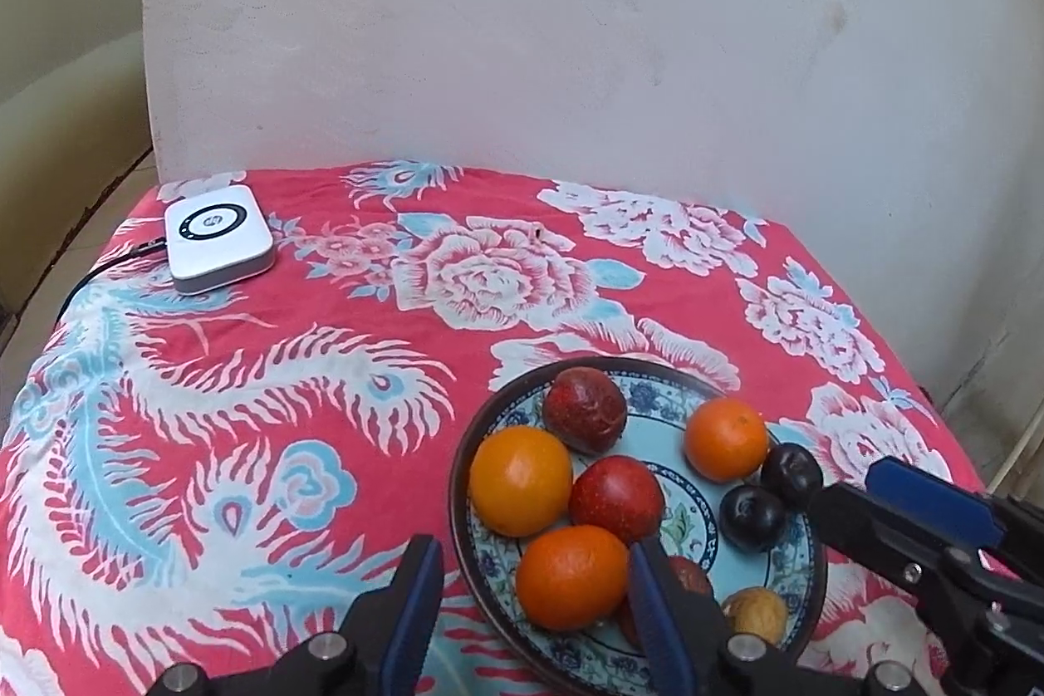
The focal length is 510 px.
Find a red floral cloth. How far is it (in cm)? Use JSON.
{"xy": [204, 471], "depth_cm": 16.0}
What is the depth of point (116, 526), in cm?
13.6
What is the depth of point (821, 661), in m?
0.159
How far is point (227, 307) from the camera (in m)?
0.213
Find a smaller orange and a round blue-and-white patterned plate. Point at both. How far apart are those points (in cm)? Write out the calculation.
Smaller orange: at (726, 440), depth ≈ 18.4 cm
Round blue-and-white patterned plate: at (596, 665), depth ≈ 14.2 cm
Offset in the image plane ≈ 8.7 cm
Depth offset = 18.4 − 14.2 = 4.2 cm
Straight-line distance = √(offset in the image plane² + depth offset²) = √(8.7² + 4.2²) = 9.7 cm
